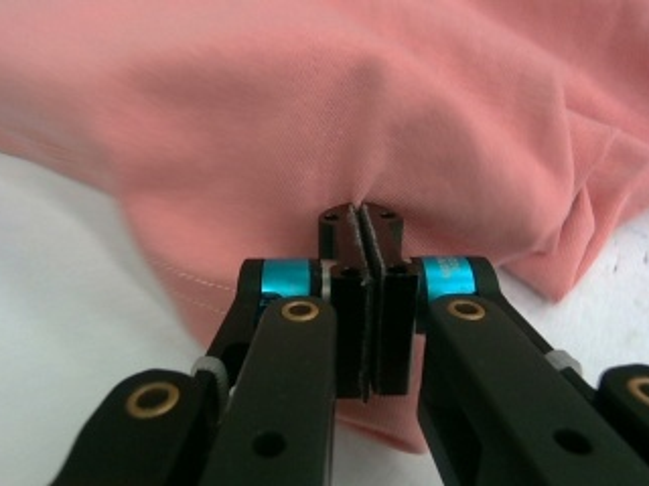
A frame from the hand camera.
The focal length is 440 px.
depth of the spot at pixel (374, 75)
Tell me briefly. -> The depth of the spot at pixel (374, 75) is 11.1 cm.
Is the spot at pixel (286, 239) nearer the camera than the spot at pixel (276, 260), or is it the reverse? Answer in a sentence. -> Comparing the spot at pixel (286, 239) and the spot at pixel (276, 260), the smaller distance from the camera belongs to the spot at pixel (276, 260).
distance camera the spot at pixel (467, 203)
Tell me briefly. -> The depth of the spot at pixel (467, 203) is 11.0 cm.
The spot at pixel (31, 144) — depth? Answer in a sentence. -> From where the picture was taken, the spot at pixel (31, 144) is about 13.0 cm away.
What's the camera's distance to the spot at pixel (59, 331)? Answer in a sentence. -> The spot at pixel (59, 331) lies at roughly 11.1 cm from the camera.
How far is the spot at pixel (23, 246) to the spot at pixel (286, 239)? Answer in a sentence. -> The actual distance between the spot at pixel (23, 246) and the spot at pixel (286, 239) is close to 7.6 cm.
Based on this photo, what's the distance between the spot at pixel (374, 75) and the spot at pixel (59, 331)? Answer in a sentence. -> The direct distance between the spot at pixel (374, 75) and the spot at pixel (59, 331) works out to 10.3 cm.
